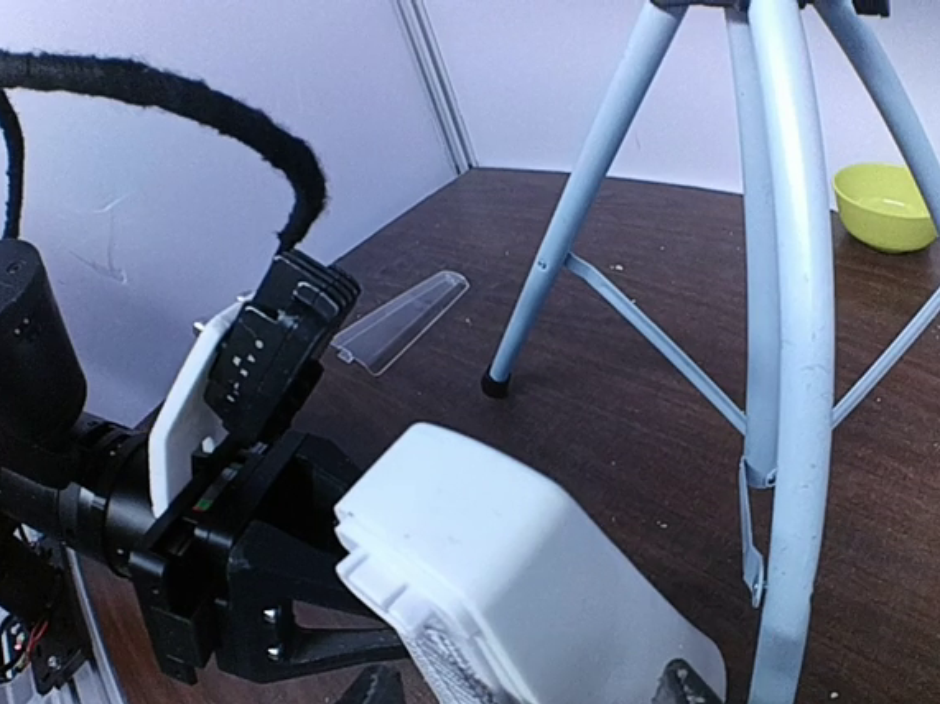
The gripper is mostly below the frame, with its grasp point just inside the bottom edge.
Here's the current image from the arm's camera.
> From where this photo was taken, how far away is the bowl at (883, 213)? Roughly is fine.
about 362 millimetres
> left or right of the gripper, the bowl?
right
> I'm the arm. In my wrist camera, how far is the bowl above or below where I'm pointing? Roughly is fine.
up 71 millimetres
